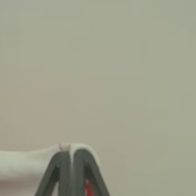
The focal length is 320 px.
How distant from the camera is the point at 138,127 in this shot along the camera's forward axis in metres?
0.277

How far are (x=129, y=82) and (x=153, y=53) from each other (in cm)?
3.0

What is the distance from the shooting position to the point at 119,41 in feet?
0.904

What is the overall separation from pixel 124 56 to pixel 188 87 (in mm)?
58

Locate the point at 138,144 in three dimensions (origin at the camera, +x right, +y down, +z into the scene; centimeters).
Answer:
(3.6, 4.1, 27.9)

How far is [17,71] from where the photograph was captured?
29.2 centimetres

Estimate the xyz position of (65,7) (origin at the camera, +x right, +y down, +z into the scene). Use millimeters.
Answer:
(-27, -74, 281)

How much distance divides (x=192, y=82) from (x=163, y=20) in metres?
0.054

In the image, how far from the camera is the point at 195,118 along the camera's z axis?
0.884 ft

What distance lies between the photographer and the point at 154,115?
275 millimetres

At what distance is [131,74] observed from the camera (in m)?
0.276

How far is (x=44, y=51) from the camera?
0.287m

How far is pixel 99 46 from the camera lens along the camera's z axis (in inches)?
10.96

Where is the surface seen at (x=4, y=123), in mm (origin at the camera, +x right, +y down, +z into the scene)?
(-88, 24, 297)

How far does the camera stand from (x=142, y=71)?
274 millimetres
